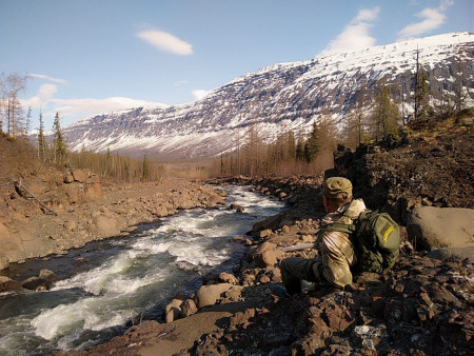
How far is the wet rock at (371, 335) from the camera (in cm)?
284.2
